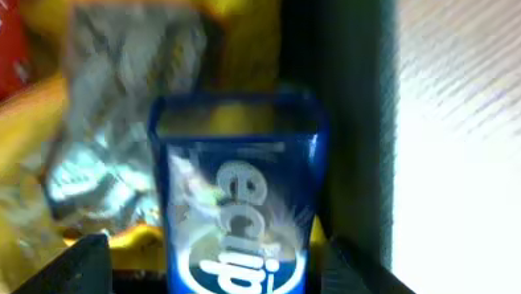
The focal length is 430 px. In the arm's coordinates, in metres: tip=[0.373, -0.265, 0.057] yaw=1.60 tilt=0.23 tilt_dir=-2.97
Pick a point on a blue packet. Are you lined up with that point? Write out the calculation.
Blue packet: at (238, 143)
Where the gripper would land: (208, 257)
Gap right in the image ~ 0.006 m
Gap up in the image ~ 0.029 m
Image right, in the arm's axes = (cos(yaw), sin(yaw)) = (cos(1.60), sin(1.60)) = (-0.029, 1.000)
Image up, in the arm's axes = (-sin(yaw), cos(yaw)) = (-1.000, -0.029)
Move = gap right * image right + gap up * image up = 0.006 * (-0.029, 1.000) + 0.029 * (-1.000, -0.029) = (-0.029, 0.005) m
New position = tip + move = (0.373, -0.265) + (-0.029, 0.005) = (0.344, -0.260) m
Distance to move = sqrt((-0.029)**2 + 0.005**2) = 0.029 m
Lined up (within 0.02 m)? 0.029 >= 0.02, so no
